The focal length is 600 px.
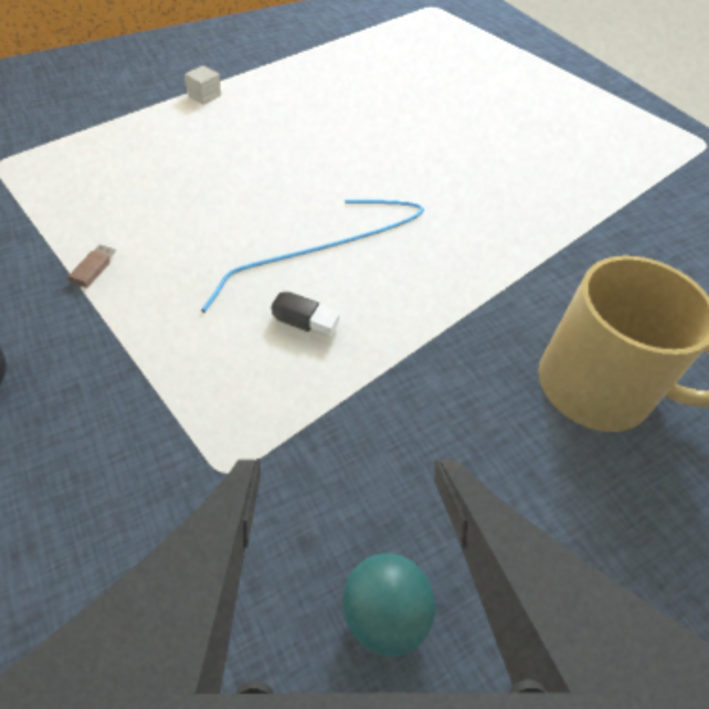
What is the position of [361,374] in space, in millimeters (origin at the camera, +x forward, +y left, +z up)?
(393, -3, -12)

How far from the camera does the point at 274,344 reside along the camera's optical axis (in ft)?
1.319

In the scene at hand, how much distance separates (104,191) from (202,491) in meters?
0.282

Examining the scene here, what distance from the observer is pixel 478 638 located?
0.309m

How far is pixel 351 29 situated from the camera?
67.8 cm

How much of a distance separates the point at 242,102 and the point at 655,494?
48.0 centimetres

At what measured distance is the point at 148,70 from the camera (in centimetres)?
59.7

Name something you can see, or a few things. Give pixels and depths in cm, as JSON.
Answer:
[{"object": "plug", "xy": [304, 313], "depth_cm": 39.9}, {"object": "mug", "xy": [630, 372], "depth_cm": 33.5}, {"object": "ball", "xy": [389, 604], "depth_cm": 27.3}, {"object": "block", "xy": [202, 85], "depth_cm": 54.9}]

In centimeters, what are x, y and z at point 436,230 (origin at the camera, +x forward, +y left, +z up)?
(48.0, -6.4, 10.0)

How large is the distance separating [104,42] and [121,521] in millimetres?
550

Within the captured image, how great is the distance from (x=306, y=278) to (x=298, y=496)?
6.55 inches

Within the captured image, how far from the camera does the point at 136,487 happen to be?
33.7cm

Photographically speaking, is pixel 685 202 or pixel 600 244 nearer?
pixel 600 244

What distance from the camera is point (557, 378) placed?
14.91 inches

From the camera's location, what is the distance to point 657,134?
58.3 centimetres

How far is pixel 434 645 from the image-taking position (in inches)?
12.01
